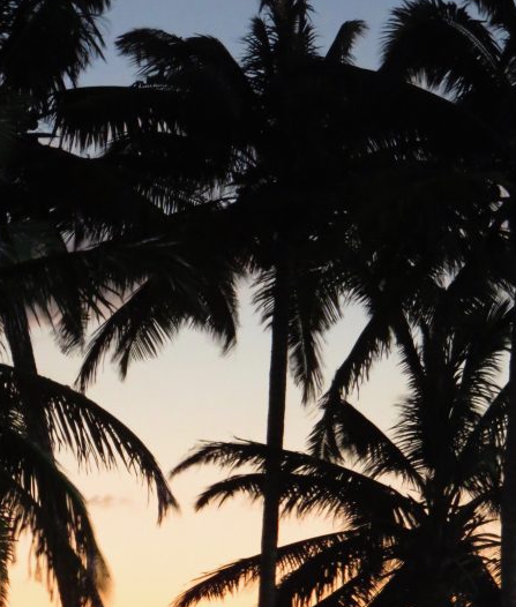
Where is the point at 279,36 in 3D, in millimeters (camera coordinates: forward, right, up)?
(26901, 362, 4403)

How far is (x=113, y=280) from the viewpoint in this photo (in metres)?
17.1

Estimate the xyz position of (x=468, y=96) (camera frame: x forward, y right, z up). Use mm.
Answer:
(24439, 3140, 3096)

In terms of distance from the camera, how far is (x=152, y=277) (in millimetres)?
18082

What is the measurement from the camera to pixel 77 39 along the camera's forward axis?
2276cm

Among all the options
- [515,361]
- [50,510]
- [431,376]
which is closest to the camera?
[50,510]

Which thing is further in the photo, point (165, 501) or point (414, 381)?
point (414, 381)

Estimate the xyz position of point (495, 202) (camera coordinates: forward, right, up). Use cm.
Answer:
(2370, 344, 146)

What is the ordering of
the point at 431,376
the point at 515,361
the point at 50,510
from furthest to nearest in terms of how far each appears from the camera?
the point at 431,376, the point at 515,361, the point at 50,510

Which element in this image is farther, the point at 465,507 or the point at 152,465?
the point at 465,507

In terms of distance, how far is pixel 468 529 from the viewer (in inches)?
1083

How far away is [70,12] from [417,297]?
6791mm

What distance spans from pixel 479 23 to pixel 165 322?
6445 mm

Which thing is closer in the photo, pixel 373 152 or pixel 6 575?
pixel 6 575

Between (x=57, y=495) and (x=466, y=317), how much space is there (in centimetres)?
1063

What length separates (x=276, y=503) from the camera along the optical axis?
1030 inches

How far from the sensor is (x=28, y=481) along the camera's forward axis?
57.2 feet

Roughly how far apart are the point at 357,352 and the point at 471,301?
193 centimetres

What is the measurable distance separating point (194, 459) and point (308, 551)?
2.72 metres

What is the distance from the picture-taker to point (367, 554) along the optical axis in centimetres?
2768

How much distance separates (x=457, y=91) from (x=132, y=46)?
5.57m

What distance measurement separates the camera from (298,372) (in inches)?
1139

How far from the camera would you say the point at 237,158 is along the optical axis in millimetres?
26423
